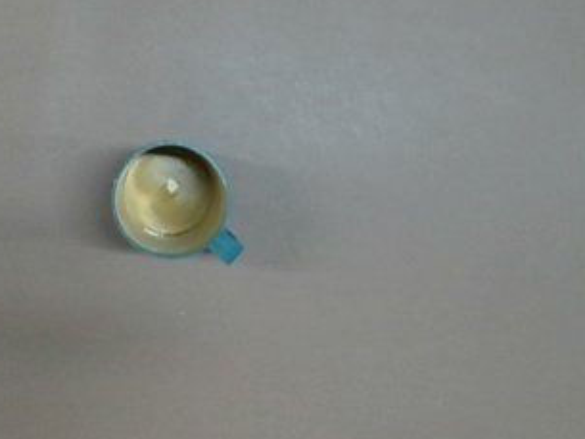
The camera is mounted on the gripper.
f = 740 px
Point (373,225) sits 0.62 metres from the camera.
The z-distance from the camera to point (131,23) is 0.57 metres.
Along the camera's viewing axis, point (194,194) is 0.59 metres out.
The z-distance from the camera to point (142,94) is 0.58 metres.
